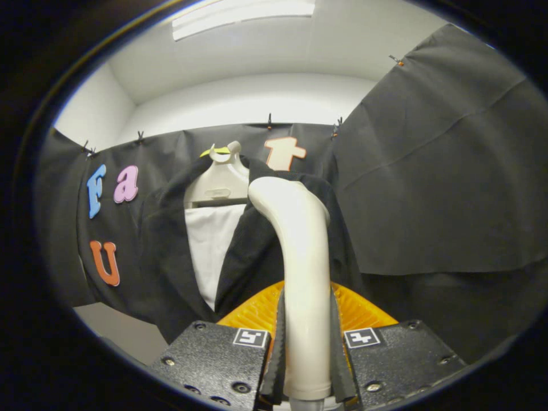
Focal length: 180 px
Estimate the depth separation of point 284,130 relative to point 189,200.
a) 713 millimetres
b) 1203 millimetres
c) 2029 millimetres
d) 423 millimetres
a
Estimate the depth separation of point 321,93 relative to point 230,200.
a) 1961 millimetres
b) 962 millimetres
c) 3994 millimetres
d) 472 millimetres
b
Estimate the depth separation of point 197,107 relative to point 298,135.
a) 163 millimetres
b) 230 millimetres
b
From the camera's point of view, is point 291,73 more than 770 millimetres away?
a) Yes
b) No
a
